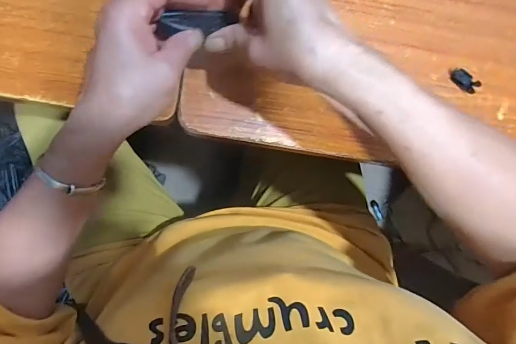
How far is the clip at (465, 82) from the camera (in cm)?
36.5
